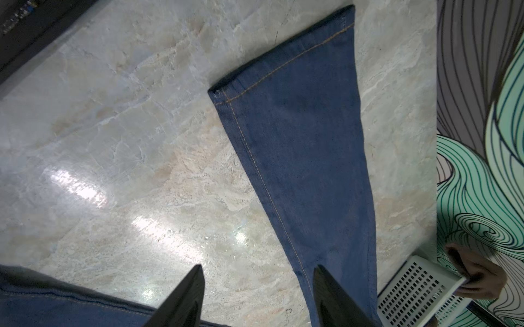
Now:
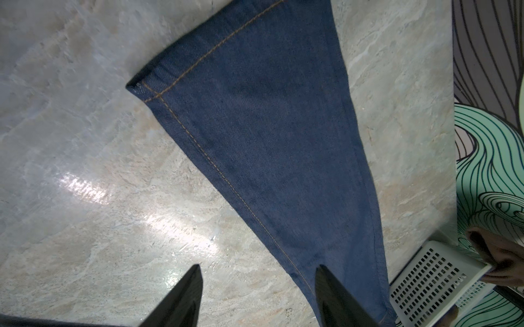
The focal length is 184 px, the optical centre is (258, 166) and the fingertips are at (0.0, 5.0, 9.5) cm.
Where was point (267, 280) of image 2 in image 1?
[275, 276]
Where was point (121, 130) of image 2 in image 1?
[193, 125]
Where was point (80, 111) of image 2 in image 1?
[169, 106]
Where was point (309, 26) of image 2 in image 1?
[338, 63]
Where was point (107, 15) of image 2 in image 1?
[205, 40]
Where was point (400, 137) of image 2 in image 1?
[394, 157]
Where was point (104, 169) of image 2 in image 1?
[173, 154]
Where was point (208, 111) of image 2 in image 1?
[258, 117]
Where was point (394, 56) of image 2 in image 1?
[395, 92]
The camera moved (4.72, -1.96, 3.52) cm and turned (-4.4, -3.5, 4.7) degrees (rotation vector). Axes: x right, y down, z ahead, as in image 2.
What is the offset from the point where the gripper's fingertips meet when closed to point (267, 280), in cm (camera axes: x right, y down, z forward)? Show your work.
Same point in image 1: (275, 276)
Lens distortion: small
Without the rotation = (275, 276) rotated by (4.4, 3.5, -4.7) degrees = (294, 256)
Disparity in x = 294 - 267 = 27 px
Pixels from centre = 294 - 258 = 36 px
Depth = (focal length * move right - pixels from centre * move ahead) / disparity = (184 * 4.72 - 36 * 3.52) / 27 = (868.48 - 126.72) / 27 = 741.76 / 27 = 27.5 cm
Right of the camera ~ 1.3 cm
Down from the camera ~ 16.1 cm
From the fingertips = (right, down, depth) - fingertips = (1.3, 16.1, 27.5) - (0.0, 5.0, 9.5) = (1.3, 11.1, 18.0) cm
Would the fingertips close on that exact spot? no
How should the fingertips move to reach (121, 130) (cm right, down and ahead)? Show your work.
Same point in image 1: (193, 125)
Lens distortion: small
Without the rotation = (193, 125) rotated by (4.4, 3.5, -4.7) degrees = (201, 116)
Disparity in x = 201 - 121 = 80 px
Pixels from centre = 201 - 258 = -57 px
Depth = (focal length * move right - pixels from centre * move ahead) / disparity = (184 * 4.72 - (-57) * 3.52) / 80 = (868.48 - (-200.64)) / 80 = 1069.12 / 80 = 13.4 cm
Right of the camera ~ -10.0 cm
Down from the camera ~ -2.4 cm
From the fingertips = (right, down, depth) - fingertips = (-10.0, -2.4, 13.4) - (0.0, 5.0, 9.5) = (-10.0, -7.4, 3.9) cm
Would the fingertips close on that exact spot? no
